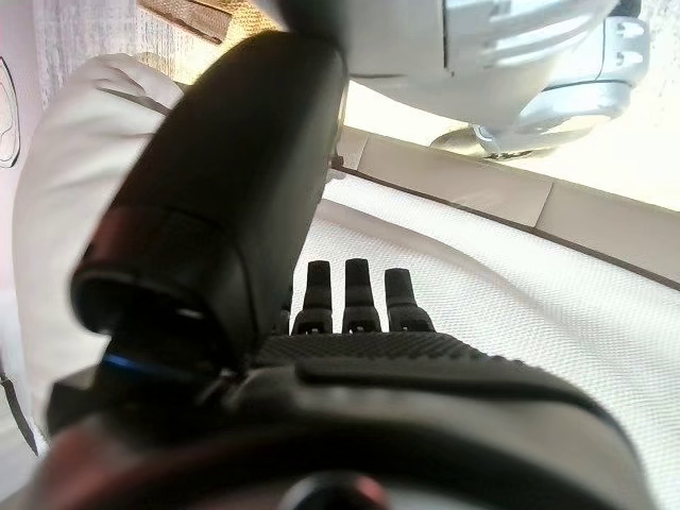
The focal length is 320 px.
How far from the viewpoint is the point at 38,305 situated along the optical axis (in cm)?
49.1

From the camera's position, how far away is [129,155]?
0.467 m

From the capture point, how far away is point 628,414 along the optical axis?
0.787ft

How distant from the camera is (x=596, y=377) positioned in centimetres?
25.4
